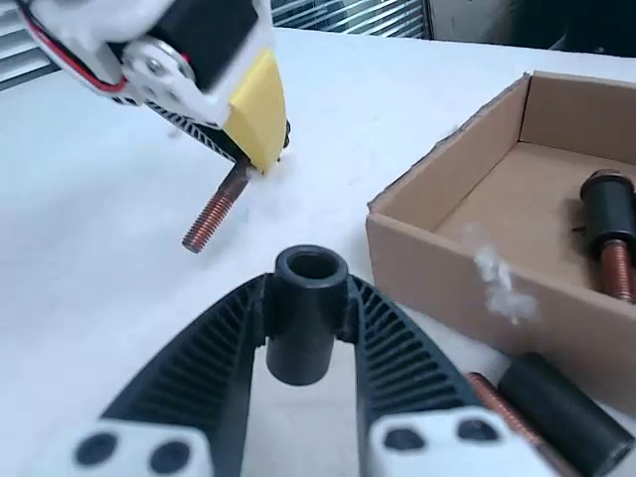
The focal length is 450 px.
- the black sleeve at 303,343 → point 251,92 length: 9.3 centimetres
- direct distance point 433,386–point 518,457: 2.0 centimetres
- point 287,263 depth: 11.8 centimetres
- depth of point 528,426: 13.4 centimetres
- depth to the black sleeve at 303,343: 11.9 centimetres
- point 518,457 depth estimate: 7.2 centimetres
